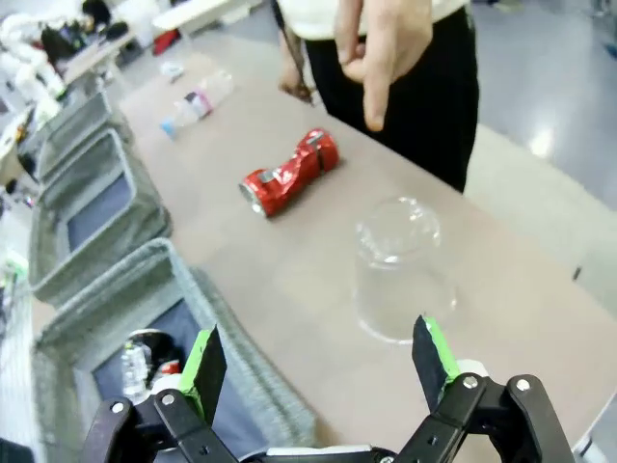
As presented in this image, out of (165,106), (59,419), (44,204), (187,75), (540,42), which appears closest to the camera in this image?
(59,419)

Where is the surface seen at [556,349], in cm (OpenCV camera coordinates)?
(21.3, 9.3, 23.6)

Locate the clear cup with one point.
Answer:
[397, 271]

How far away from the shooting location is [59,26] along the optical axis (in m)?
1.49

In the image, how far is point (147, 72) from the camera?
382.6 centimetres

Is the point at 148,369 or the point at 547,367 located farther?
the point at 148,369

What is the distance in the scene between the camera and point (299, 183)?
411mm

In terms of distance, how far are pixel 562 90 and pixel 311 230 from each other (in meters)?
2.12

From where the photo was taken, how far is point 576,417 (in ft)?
0.65

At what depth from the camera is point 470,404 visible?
0.08m

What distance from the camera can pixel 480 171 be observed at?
1454mm

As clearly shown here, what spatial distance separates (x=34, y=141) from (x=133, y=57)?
372.2 centimetres

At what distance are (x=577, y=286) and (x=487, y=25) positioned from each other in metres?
2.89

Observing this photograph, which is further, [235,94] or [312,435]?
[235,94]

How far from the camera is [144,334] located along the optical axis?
0.999 feet

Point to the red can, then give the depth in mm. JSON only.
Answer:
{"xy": [290, 176], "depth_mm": 401}

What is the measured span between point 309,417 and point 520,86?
2189 mm

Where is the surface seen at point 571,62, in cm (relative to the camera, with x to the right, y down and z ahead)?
(180.6, -122.0, 168.3)

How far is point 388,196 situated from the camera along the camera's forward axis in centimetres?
38.7
